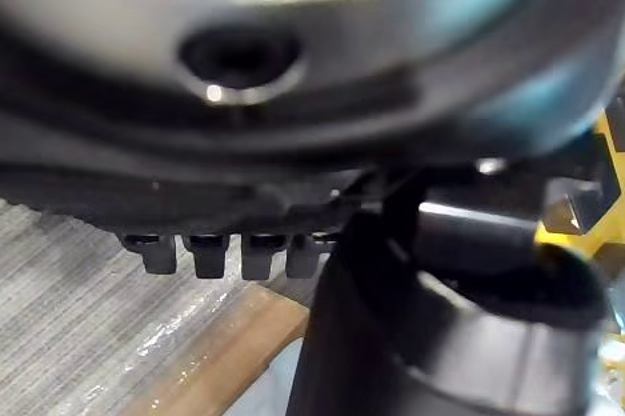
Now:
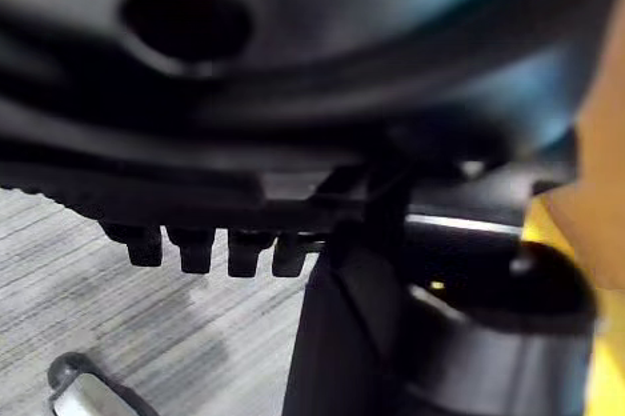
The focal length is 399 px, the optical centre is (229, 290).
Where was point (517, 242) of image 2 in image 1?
on the gripper
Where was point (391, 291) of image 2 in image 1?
on the gripper
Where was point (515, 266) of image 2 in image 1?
on the gripper
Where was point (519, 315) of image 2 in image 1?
on the gripper
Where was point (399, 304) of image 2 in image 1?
on the gripper
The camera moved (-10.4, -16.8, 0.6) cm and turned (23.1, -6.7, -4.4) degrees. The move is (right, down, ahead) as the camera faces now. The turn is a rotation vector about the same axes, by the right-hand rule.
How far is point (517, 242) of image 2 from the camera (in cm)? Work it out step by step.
Same point in image 1: it moves with the camera, so can't triangulate
Depth ≈ 5.3 cm
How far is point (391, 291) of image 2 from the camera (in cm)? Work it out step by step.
Same point in image 1: it moves with the camera, so can't triangulate
Depth ≈ 5.4 cm
